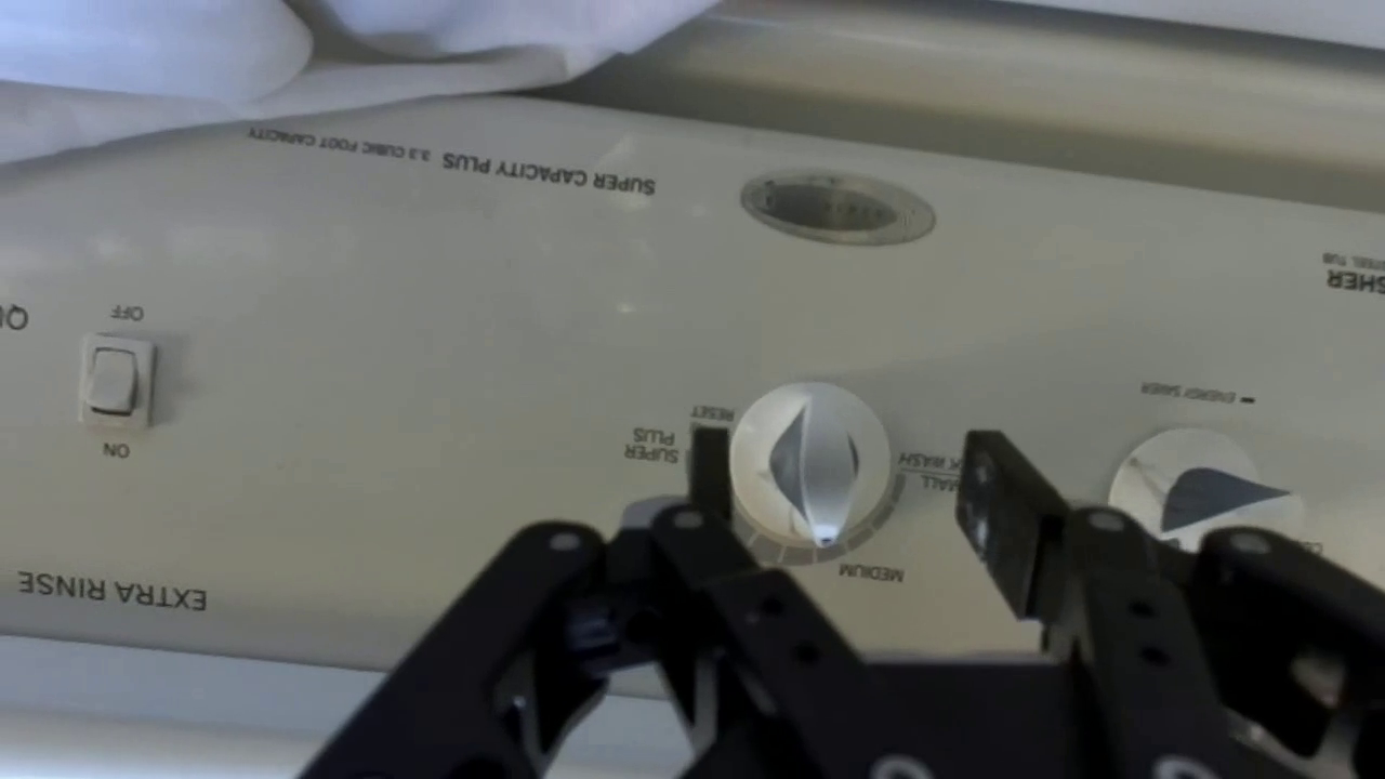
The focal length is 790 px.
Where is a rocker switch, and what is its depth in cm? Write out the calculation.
Pixel: (113, 379)
Endpoints: (112, 427), (119, 338)
Size in the image = √((119 − 112)² + (427 − 338)²) = 89 px
True size ≈ 2.1 cm
Depth = focal length × true size ÷ size in the image = 790 × 2.1 ÷ 89 = 18.6 cm
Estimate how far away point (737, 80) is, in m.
0.219
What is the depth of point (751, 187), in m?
0.203
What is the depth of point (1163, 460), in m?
0.199
